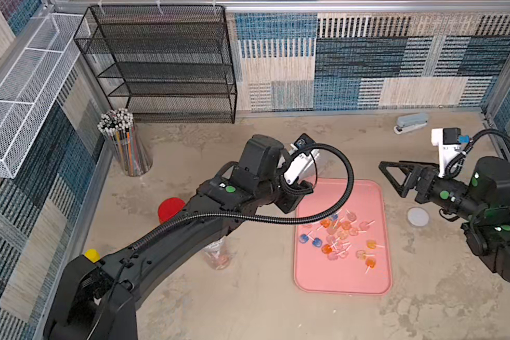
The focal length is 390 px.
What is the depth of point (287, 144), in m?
1.159
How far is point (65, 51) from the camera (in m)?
0.839
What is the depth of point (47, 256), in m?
0.926
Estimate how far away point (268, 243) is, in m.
0.964
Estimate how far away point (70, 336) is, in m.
0.448
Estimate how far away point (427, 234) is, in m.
0.972
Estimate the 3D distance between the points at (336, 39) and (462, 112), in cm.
50.4
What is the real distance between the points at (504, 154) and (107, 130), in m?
1.111
